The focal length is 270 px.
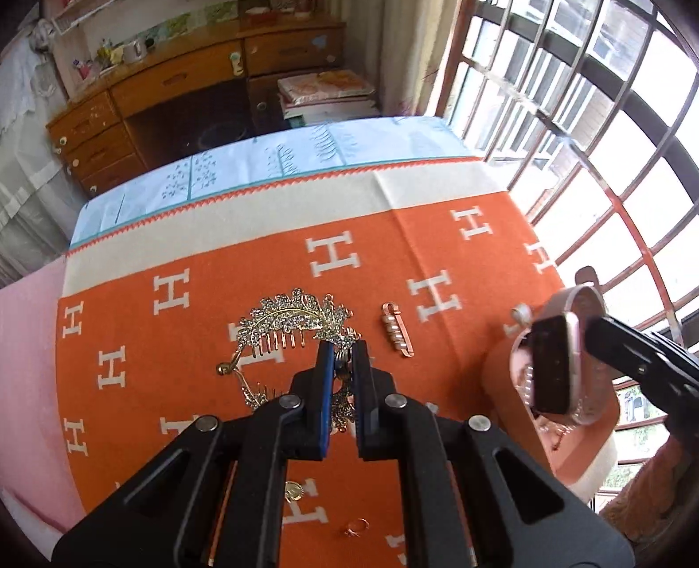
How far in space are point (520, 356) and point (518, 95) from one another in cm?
60.2

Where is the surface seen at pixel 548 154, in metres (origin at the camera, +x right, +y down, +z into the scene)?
(1.345, -0.848, 1.305)

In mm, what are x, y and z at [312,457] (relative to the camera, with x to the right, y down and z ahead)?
(-10, 49, 65)

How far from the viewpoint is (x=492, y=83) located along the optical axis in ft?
1.653

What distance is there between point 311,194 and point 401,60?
1.495 feet

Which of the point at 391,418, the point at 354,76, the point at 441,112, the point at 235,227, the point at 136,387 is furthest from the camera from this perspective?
the point at 441,112

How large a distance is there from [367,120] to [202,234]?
0.310 meters

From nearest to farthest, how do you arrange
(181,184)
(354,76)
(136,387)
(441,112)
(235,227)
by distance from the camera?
(136,387) < (235,227) < (181,184) < (354,76) < (441,112)

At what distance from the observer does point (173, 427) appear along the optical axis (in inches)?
7.21

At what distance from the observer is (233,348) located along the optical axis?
0.222m

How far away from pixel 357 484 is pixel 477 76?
923 millimetres

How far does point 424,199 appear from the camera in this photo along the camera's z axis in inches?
12.23

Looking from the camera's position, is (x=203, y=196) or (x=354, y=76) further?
(x=354, y=76)

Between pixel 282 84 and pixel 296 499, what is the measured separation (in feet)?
2.933

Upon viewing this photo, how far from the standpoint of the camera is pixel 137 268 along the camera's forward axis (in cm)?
24.5

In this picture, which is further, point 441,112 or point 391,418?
point 441,112

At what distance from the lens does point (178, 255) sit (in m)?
0.256

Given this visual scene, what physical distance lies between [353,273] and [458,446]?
0.684 feet

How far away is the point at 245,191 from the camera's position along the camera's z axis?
29.7 cm

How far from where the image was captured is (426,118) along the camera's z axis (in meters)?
0.405

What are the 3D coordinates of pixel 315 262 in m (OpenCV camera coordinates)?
(-0.033, -0.021, 0.263)

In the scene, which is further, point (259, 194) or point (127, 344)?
point (259, 194)

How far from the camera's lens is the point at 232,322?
9.11 inches
